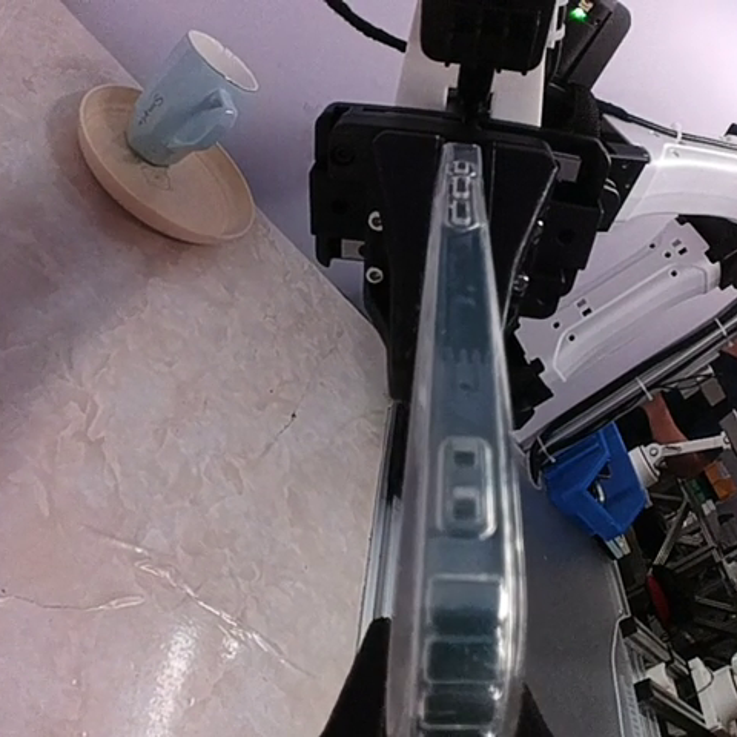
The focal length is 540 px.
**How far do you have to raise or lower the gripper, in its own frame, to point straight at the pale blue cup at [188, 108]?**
You'd move 0.112 m up.

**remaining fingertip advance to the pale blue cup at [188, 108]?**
0.373 m or so.

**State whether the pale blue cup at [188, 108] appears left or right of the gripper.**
It's left for the pale blue cup at [188, 108].

